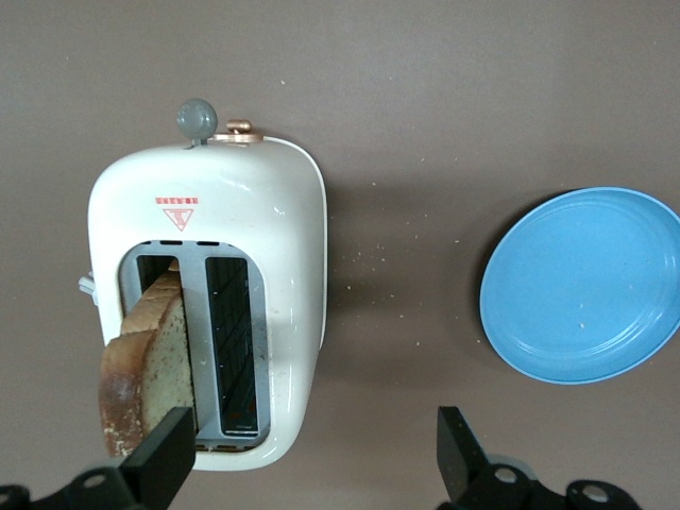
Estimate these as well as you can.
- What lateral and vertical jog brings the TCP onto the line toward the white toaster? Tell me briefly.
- 5.3 cm left and 8.7 cm up, roughly.
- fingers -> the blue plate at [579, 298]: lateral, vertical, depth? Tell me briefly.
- Looks like 24.4 cm right, 0.3 cm up and 24.3 cm forward.
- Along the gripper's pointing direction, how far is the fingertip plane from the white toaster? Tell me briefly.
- Still 7.2 cm.
